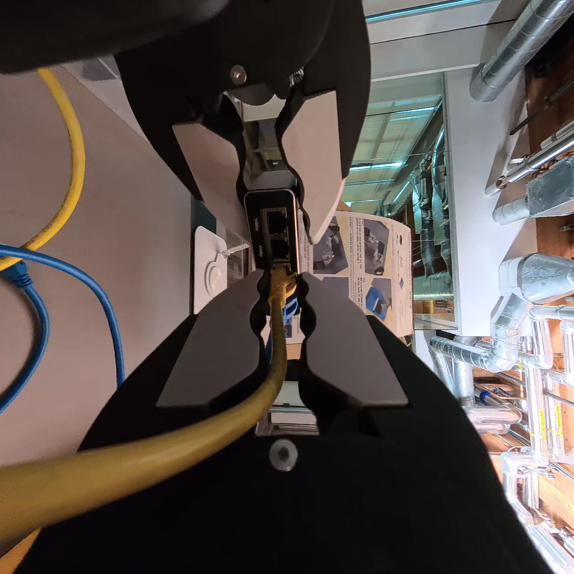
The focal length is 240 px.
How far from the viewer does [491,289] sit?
2.513 metres

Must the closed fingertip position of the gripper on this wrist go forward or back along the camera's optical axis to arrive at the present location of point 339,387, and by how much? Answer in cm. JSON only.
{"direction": "back", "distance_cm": 7.7}

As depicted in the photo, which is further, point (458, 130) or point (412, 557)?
point (458, 130)

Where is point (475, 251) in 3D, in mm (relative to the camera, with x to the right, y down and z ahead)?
(2004, -373, 2556)

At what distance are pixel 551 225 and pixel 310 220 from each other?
11.912 ft

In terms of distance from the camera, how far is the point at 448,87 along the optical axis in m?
2.675

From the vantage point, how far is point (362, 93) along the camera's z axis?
98mm

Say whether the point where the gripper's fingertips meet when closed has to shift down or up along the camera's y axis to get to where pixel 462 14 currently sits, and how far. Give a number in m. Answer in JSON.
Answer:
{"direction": "up", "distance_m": 2.737}

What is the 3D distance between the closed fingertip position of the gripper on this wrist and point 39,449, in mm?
294

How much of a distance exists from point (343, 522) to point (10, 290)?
11.90 inches

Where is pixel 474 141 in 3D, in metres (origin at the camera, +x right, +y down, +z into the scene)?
(2.031, -1.578, 2.607)

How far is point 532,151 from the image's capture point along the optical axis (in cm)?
252.5

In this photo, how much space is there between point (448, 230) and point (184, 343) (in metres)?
4.047

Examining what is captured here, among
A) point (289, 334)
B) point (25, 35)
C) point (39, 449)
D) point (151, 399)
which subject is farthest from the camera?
point (289, 334)

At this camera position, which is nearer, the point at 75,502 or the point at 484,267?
the point at 75,502

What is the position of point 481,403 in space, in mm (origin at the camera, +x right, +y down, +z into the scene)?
(2529, 1518, 3132)

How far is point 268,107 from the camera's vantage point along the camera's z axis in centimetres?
315.4

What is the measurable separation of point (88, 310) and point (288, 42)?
32.0cm

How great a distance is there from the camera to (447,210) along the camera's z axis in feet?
10.768

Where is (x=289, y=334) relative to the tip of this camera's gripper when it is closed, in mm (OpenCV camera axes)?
(6, 102, 344)

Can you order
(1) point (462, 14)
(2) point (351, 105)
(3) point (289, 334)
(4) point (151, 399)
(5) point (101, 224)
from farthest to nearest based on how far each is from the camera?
(1) point (462, 14), (3) point (289, 334), (5) point (101, 224), (2) point (351, 105), (4) point (151, 399)

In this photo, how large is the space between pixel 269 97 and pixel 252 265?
42.1 centimetres

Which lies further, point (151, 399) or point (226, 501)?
point (151, 399)

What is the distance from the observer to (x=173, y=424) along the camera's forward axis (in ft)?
0.195

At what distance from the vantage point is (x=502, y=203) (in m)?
2.534

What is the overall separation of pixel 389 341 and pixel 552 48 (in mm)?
4257

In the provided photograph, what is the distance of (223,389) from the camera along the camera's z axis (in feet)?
0.221
